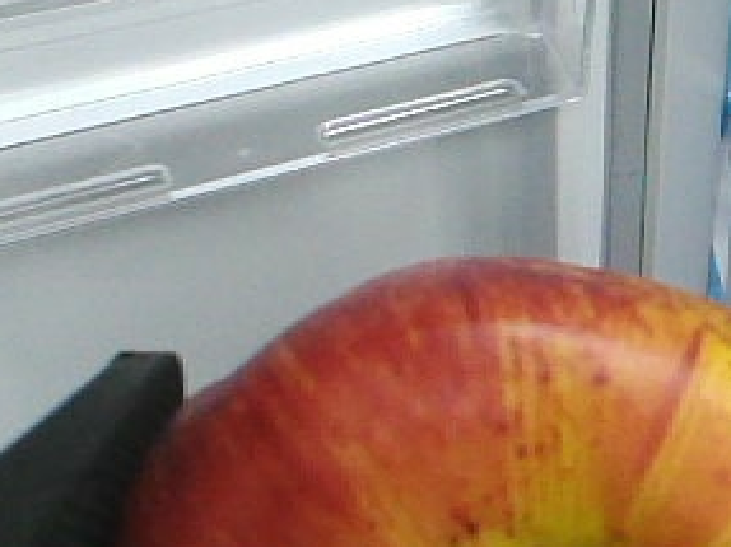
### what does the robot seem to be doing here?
it seems to be handling a piece of fruit, either picking it up or putting it down by some clear plastic shelving.

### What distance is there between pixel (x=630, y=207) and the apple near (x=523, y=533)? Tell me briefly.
Somewhere around 22.2 inches.

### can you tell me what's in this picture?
a close-up of a red and yellow apple next to a black gripper finger, with a clear plastic shelf or drawer edge and pale grey surfaces behind it.

